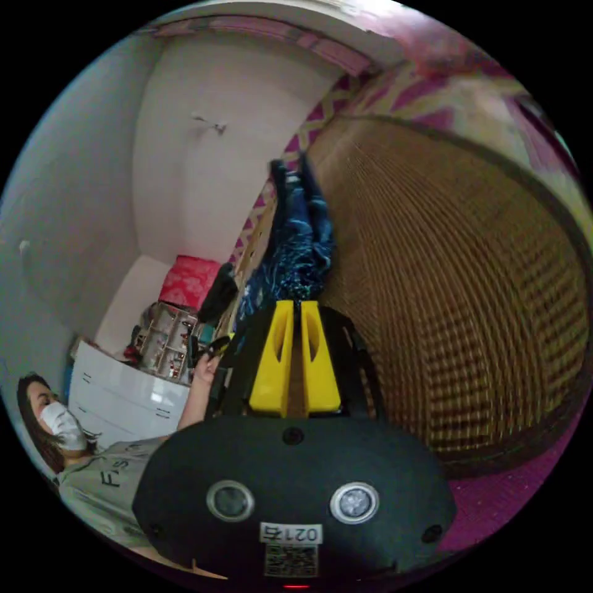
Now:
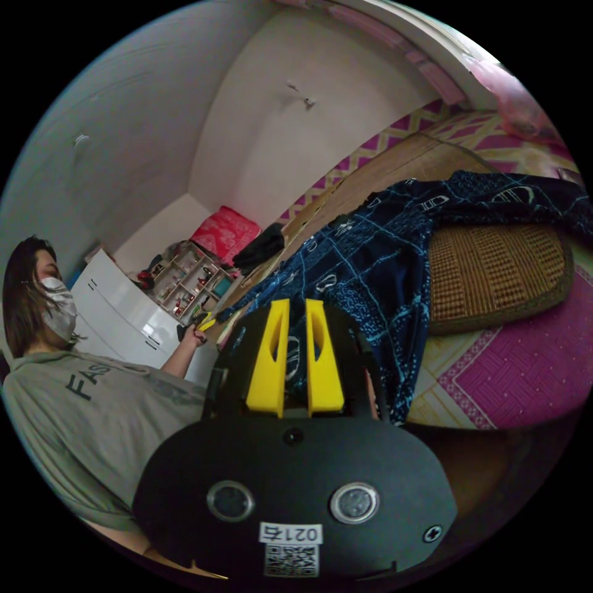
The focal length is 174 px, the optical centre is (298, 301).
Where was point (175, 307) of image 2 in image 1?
[171, 370]
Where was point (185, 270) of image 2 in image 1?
[166, 332]
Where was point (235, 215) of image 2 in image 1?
[192, 261]
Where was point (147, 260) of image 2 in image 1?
[127, 335]
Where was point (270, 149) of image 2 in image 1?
[201, 186]
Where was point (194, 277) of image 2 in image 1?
[176, 334]
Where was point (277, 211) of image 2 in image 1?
[231, 242]
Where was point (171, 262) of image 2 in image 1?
[149, 328]
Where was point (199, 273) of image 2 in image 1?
[179, 329]
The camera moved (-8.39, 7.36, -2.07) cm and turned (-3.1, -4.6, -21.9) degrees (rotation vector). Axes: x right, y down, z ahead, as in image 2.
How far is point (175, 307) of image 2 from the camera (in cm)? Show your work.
Match in image 1: (171, 370)
Lens distortion: too large to triangulate
Estimated depth ≈ 256.8 cm
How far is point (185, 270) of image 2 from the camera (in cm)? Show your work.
Match in image 1: (166, 332)
Lens distortion: too large to triangulate
Estimated depth ≈ 268.6 cm
